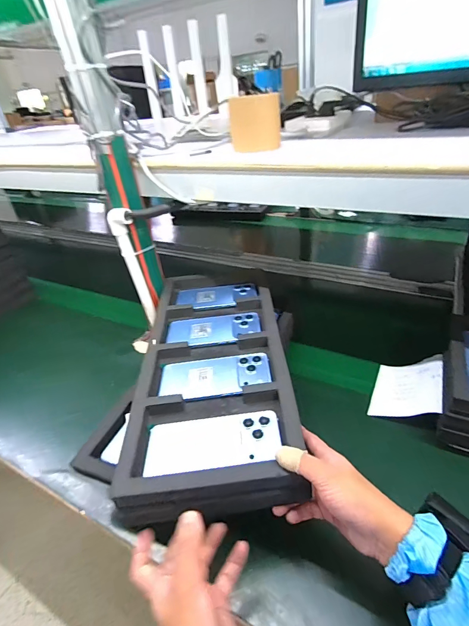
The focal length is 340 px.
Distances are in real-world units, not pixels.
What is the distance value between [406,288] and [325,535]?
63.5 centimetres

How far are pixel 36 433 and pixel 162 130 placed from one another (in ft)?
2.966

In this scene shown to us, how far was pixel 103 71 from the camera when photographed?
515mm

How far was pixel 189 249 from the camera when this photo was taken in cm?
129.6

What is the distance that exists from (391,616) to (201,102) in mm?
870

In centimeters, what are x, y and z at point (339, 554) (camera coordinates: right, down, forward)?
(13.1, 29.7, 41.0)

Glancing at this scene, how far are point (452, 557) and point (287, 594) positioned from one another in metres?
0.210

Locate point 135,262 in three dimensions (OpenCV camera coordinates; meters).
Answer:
(-0.185, -0.096, 0.648)

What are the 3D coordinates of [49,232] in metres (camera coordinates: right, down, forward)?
(-1.100, -0.481, 2.067)

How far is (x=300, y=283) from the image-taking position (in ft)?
3.433

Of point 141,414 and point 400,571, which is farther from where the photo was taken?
point 141,414

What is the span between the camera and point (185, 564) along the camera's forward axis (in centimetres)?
29.0

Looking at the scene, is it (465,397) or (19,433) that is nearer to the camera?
(465,397)

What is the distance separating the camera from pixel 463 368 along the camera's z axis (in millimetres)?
480

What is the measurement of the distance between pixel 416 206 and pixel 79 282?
7.425ft

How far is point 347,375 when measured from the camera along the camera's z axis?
2.141ft

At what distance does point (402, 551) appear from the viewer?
11.42 inches

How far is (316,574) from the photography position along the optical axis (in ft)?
1.335

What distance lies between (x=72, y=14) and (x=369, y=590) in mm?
820

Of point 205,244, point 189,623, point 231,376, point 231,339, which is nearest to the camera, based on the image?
point 189,623

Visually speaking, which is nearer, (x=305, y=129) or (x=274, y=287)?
(x=305, y=129)

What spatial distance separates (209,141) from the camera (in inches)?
25.34

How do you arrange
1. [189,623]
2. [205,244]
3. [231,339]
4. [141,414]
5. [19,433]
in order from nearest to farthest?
[189,623]
[141,414]
[231,339]
[19,433]
[205,244]
